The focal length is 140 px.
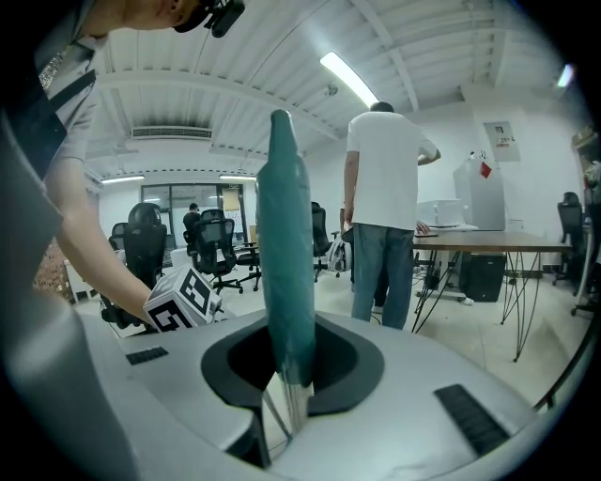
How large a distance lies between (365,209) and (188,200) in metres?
4.92

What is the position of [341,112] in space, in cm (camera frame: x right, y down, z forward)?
(78.9, -226.7, 199.1)

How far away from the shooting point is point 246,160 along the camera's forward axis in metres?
3.37

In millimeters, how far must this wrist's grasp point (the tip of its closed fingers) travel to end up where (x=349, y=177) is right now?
837

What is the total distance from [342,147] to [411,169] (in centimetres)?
262.8

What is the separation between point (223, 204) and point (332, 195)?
355.3 centimetres

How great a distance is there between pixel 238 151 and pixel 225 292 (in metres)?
3.10

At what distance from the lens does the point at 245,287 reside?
1994 millimetres

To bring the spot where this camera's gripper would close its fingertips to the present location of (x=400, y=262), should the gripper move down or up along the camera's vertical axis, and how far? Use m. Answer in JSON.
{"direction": "down", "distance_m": 0.086}

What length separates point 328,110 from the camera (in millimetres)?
1955

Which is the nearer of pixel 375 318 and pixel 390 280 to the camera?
pixel 390 280

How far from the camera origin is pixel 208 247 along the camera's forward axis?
5.083ft

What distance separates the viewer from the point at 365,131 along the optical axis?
64.5 cm

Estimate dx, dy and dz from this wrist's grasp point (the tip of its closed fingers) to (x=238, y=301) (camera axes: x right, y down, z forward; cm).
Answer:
(-71.7, 72.5, 149.4)

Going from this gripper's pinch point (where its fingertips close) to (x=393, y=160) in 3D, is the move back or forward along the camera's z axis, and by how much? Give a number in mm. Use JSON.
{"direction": "forward", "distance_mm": 500}

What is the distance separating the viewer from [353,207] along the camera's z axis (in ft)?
2.62

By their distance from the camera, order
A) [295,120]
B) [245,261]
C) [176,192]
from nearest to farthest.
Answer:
[245,261] < [295,120] < [176,192]

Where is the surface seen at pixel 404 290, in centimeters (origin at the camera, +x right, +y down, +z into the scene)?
(63.6, 31.3, 70.0)

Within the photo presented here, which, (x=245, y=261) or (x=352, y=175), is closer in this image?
(x=352, y=175)

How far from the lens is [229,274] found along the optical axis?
8.087ft

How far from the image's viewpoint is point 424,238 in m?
0.74

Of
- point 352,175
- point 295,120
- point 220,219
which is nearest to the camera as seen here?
point 352,175

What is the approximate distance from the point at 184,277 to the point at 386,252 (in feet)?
2.94

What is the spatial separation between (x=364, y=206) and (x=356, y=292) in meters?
0.53

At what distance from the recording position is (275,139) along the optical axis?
0.201ft

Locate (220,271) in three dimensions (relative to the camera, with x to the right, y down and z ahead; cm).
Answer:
(-95.1, 41.5, 159.8)
